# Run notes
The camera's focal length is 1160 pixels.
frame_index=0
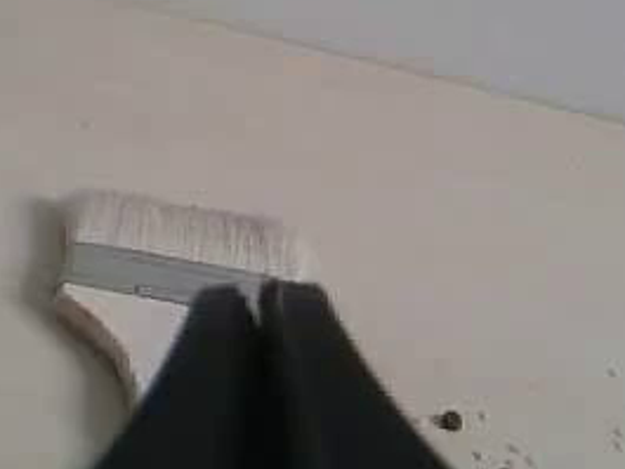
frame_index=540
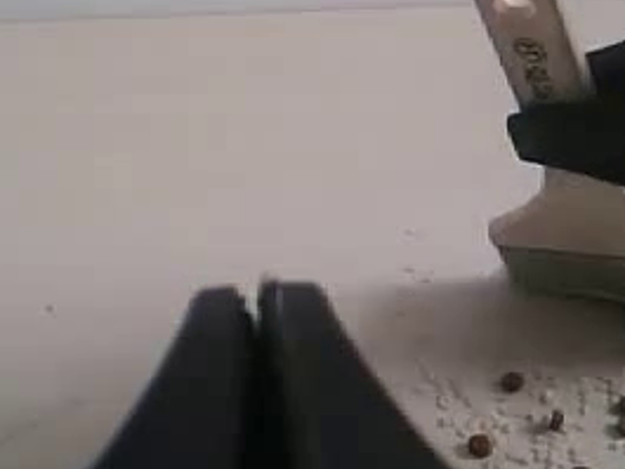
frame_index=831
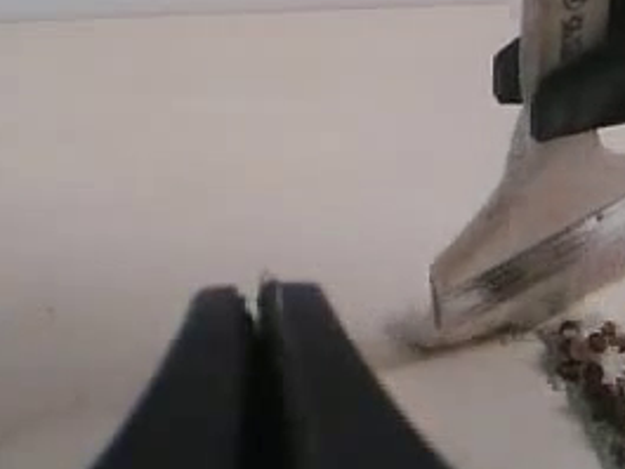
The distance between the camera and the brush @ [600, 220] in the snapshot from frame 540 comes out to 44.9 centimeters.
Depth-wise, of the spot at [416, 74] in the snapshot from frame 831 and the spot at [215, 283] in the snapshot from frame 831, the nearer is the spot at [215, 283] in the snapshot from frame 831.
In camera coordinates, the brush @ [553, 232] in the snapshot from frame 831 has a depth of 42.7 centimeters.
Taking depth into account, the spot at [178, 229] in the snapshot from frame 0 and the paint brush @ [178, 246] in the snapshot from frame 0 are 1.1 centimeters apart.
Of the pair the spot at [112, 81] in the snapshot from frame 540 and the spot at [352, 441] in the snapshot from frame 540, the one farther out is the spot at [112, 81] in the snapshot from frame 540.
